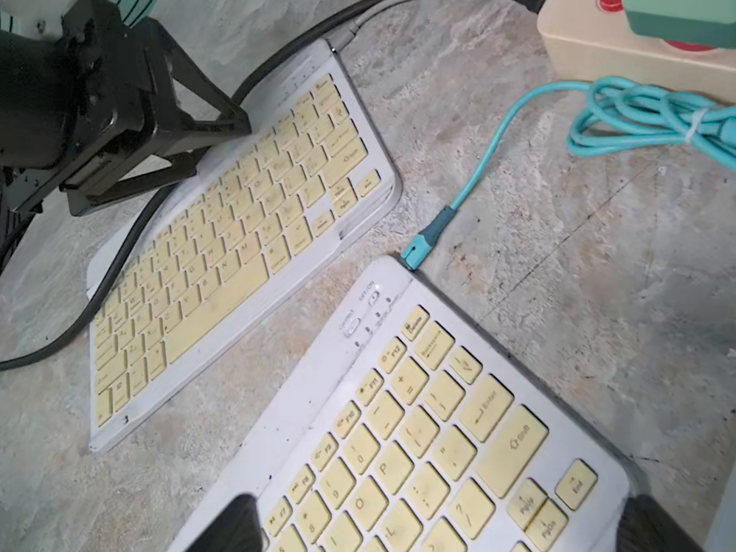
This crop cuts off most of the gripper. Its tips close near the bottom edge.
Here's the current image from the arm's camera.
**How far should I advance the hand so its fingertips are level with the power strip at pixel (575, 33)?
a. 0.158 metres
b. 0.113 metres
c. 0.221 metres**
a

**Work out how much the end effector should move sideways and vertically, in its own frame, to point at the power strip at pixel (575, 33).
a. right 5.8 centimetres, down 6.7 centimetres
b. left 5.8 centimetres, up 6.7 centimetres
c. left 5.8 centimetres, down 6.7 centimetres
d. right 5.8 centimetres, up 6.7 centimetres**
d

